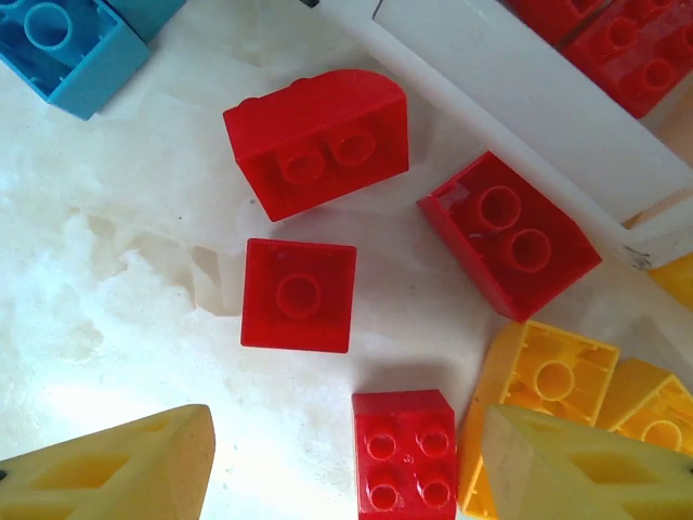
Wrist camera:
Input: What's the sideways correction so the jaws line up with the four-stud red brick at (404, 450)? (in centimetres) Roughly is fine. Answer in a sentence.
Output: Lining my fingers up with the four-stud red brick at (404, 450) takes a sideways move of 2cm right.
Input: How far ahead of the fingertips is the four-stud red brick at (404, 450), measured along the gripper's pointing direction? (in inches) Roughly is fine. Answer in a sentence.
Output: The forward offset of the four-stud red brick at (404, 450) from the gripper's fingertips along the approach axis is 1in.
